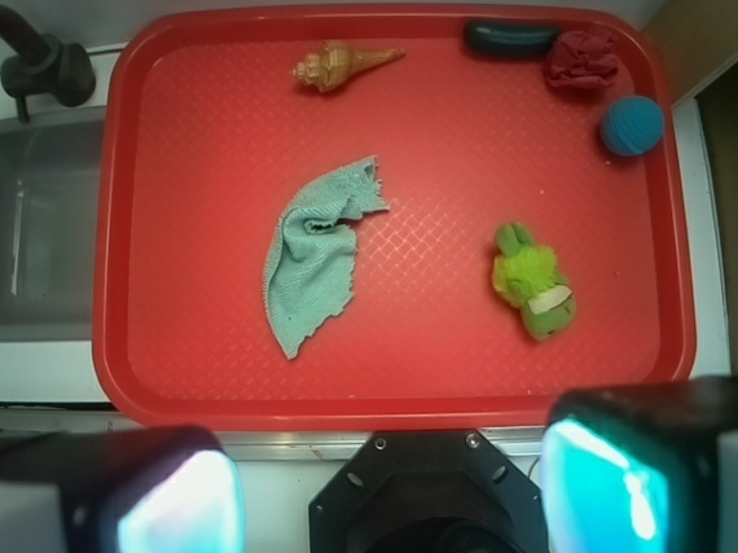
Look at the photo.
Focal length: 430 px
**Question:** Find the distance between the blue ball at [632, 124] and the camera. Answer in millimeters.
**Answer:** 282 mm, roughly.

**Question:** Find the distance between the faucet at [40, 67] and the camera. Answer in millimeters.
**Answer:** 263 mm, roughly.

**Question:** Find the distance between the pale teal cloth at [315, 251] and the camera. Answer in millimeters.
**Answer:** 274 mm, roughly.

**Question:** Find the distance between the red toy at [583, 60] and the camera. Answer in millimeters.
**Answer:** 282 mm, roughly.

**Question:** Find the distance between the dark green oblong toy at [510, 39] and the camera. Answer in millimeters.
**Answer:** 291 mm, roughly.

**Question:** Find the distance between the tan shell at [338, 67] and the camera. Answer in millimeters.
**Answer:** 285 mm, roughly.

